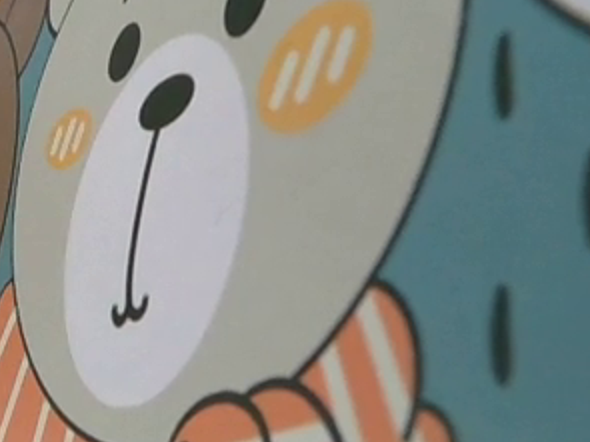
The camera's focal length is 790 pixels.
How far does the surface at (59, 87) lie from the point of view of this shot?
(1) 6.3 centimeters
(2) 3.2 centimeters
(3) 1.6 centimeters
(1)
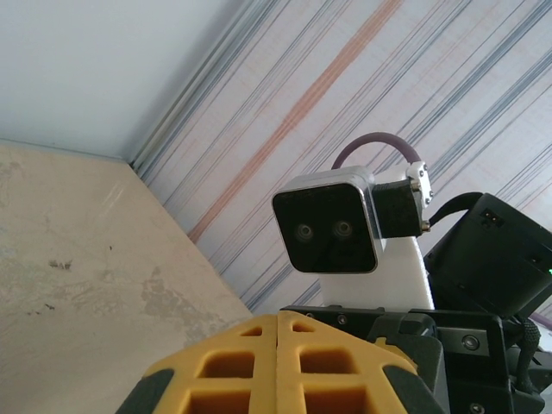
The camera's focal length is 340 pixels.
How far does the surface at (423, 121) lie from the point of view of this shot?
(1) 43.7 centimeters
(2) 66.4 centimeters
(2)
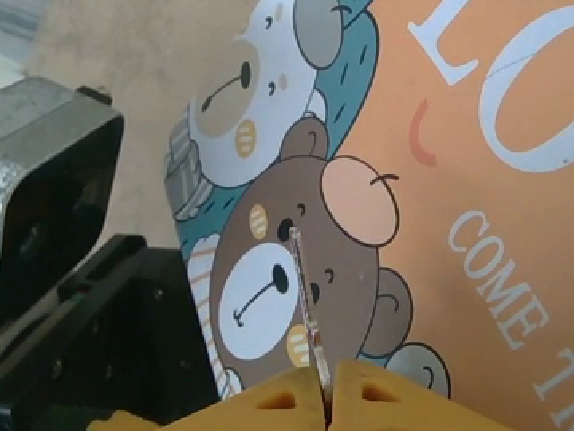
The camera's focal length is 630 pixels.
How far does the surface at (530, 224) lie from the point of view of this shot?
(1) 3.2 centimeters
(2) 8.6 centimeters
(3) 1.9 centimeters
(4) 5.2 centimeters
(2)
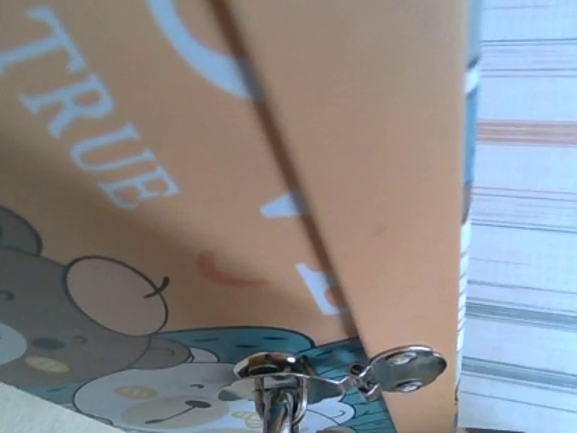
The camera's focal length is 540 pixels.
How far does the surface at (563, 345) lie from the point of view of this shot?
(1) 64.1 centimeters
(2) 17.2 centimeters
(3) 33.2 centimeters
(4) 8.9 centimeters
(1)
